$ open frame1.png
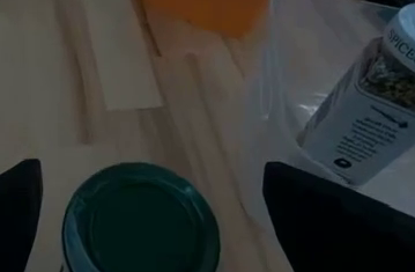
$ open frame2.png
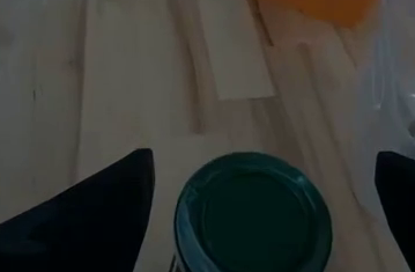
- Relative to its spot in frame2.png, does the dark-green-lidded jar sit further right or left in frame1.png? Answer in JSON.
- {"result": "left"}
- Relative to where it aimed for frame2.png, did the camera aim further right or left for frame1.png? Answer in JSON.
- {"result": "right"}
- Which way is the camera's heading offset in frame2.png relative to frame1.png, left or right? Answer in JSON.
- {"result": "left"}
